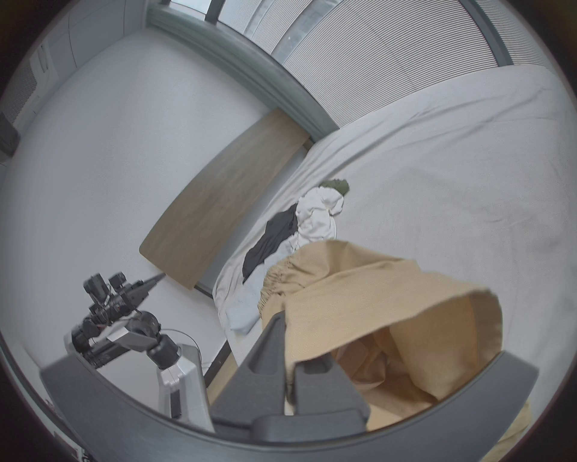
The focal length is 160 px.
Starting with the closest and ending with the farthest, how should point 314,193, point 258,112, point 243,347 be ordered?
1. point 243,347
2. point 314,193
3. point 258,112

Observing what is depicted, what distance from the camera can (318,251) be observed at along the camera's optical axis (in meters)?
0.24

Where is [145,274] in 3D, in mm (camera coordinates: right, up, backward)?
(-877, -265, -737)

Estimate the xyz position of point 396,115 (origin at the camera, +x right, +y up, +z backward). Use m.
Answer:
(0.496, 0.527, -0.518)

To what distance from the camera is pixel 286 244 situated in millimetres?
487

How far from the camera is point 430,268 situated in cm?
17.6

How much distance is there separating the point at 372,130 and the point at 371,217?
0.56 m

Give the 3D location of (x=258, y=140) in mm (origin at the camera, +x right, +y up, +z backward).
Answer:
(-214, 664, -1042)

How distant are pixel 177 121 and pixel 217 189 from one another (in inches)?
24.32

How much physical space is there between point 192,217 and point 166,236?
0.19 m

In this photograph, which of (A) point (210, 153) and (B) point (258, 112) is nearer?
(A) point (210, 153)

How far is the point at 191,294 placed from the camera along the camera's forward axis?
2.893ft

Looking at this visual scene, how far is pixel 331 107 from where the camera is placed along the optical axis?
3.370 feet

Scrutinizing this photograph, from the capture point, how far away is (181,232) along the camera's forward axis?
797 millimetres

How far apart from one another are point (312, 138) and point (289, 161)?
1.043 ft

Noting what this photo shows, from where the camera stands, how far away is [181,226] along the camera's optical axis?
2.618 feet

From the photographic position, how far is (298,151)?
1314mm

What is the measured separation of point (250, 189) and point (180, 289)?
0.80m

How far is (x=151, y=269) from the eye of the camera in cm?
75.6

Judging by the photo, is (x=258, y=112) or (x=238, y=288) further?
(x=258, y=112)

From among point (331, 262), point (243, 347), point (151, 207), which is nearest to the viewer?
point (331, 262)

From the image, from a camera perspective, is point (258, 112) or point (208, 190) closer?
point (208, 190)

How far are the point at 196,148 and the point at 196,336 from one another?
129.7cm
